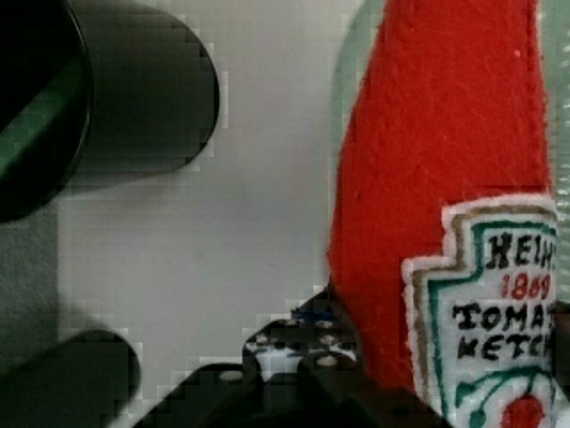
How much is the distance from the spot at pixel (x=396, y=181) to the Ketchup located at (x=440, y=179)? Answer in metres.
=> around 0.01 m
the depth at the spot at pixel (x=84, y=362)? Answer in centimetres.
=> around 33 cm
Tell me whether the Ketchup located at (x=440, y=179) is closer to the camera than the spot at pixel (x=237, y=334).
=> yes
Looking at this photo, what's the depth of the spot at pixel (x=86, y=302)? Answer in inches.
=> around 13 in
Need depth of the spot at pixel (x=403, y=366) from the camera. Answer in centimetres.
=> around 14 cm
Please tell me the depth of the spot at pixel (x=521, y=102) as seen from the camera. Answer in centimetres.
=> around 13 cm
